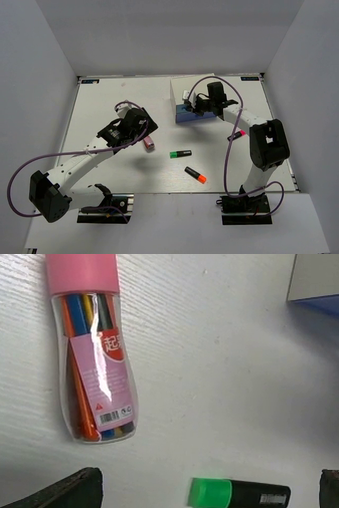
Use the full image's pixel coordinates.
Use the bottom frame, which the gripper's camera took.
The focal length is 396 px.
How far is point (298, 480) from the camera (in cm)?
40.3
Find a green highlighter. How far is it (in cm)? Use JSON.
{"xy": [238, 494], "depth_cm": 35.0}
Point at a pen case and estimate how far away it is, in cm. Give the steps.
Position in the image: (90, 349)
Opposite edges: (57, 336), (121, 327)
Size in the image = sqrt((121 - 57)^2 + (336 - 327)^2) = 65 px
Physical size: about 3.9 cm
Distance = focal length * physical size / size in the image = 396 * 3.9 / 65 = 23.8 cm
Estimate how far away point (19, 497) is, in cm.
27.4
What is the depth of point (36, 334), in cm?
26.0
